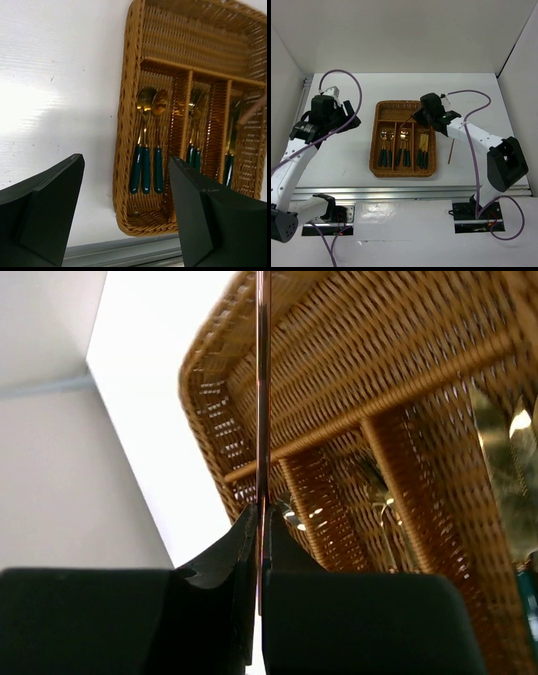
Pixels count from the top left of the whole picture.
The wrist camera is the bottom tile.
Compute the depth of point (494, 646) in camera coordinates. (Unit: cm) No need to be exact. around 22 centimetres
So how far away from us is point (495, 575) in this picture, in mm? around 217 millimetres
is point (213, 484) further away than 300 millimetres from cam yes
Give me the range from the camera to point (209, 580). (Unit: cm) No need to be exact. around 7 centimetres
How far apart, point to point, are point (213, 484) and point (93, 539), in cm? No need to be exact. around 38 centimetres
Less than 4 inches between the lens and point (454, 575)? no
